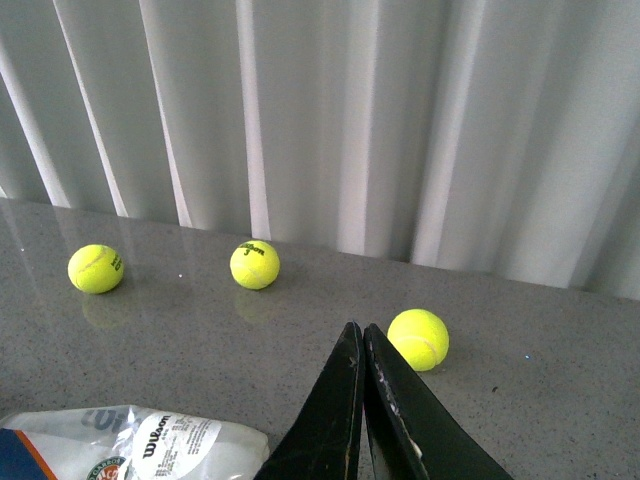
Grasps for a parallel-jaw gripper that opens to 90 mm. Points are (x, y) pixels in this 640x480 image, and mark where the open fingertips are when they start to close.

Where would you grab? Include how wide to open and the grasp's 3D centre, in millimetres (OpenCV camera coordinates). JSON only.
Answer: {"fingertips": [[64, 281], [128, 262]], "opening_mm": 82, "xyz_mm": [-303, 36, 539]}

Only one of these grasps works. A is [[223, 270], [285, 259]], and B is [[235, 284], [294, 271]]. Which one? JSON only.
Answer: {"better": "A", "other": "slips"}

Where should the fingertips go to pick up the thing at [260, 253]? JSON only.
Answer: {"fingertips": [[227, 273], [284, 262]]}

